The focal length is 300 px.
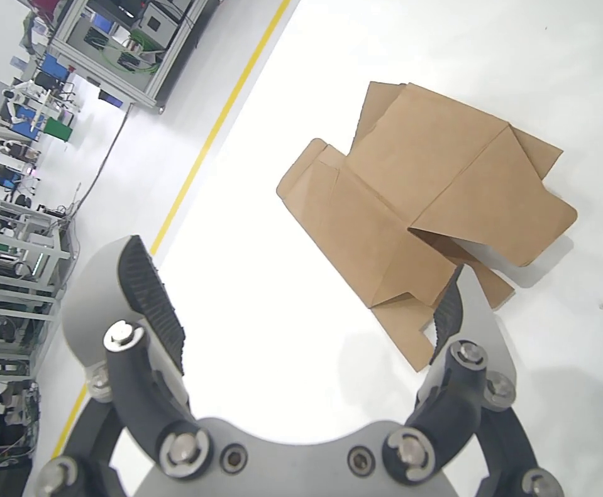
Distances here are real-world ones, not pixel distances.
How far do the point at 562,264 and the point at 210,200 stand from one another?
1.300ft

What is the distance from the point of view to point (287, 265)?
306mm

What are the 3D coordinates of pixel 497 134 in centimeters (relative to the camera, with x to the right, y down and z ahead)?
(10.9, -6.4, 16.5)

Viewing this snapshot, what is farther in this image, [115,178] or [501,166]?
[115,178]

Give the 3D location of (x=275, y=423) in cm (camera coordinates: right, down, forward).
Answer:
(-2.3, 15.6, 26.4)

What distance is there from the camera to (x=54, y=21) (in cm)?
212.5

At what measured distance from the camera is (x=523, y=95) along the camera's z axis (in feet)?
0.675

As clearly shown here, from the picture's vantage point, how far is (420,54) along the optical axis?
0.273 m

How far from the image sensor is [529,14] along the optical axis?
21.7cm

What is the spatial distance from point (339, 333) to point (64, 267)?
4.127m

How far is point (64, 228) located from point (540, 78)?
4.835m

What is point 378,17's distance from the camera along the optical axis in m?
0.324

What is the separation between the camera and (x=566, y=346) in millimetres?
156

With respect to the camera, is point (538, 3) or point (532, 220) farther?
point (538, 3)

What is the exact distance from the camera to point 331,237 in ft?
0.816

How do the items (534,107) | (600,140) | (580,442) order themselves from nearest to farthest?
(580,442), (600,140), (534,107)

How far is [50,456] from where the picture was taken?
2372 mm

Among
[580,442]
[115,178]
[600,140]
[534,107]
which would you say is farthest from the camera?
[115,178]

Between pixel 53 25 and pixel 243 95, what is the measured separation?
1806 mm

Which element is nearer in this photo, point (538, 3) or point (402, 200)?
point (402, 200)

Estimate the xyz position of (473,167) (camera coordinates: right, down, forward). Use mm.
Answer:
(98, -46, 170)

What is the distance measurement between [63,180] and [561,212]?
6324mm

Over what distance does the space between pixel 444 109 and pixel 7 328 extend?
492.5cm
